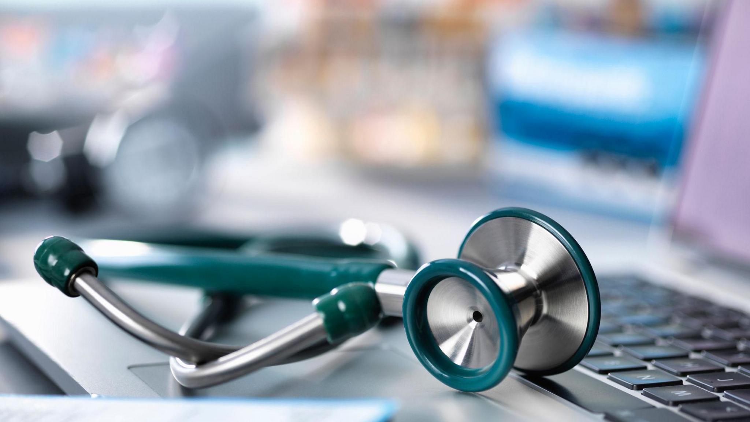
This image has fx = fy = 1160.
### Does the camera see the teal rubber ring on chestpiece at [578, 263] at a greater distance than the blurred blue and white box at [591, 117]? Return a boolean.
False

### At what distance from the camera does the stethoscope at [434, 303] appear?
33.7 centimetres

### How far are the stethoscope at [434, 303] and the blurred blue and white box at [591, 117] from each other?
61.0 centimetres

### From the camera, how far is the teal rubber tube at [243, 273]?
40.2 centimetres

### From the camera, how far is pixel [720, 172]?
52.5 centimetres

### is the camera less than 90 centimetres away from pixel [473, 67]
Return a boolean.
False

